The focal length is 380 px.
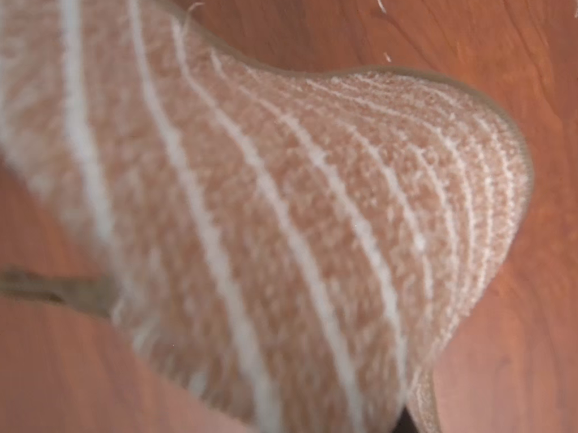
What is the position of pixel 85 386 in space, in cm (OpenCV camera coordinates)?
(-10.2, 8.0, 22.3)

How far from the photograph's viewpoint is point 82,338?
22.1 centimetres

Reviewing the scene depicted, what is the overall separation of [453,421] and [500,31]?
22.7 cm

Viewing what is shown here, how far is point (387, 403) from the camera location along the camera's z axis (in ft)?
0.271

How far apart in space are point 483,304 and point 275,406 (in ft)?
0.621

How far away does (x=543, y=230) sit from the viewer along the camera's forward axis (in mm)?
223

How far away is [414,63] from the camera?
8.36 inches

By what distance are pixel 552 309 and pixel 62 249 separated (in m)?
0.285

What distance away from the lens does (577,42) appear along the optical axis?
0.213 meters

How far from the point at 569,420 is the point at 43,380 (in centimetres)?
30.5

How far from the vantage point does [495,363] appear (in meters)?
0.229

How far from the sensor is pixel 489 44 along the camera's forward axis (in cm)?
21.2

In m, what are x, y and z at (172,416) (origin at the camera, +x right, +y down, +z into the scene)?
(-0.059, 0.098, 0.225)

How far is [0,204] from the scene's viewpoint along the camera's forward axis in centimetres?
21.4

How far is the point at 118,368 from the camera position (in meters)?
0.222

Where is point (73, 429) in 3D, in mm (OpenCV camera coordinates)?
(-107, 100, 224)
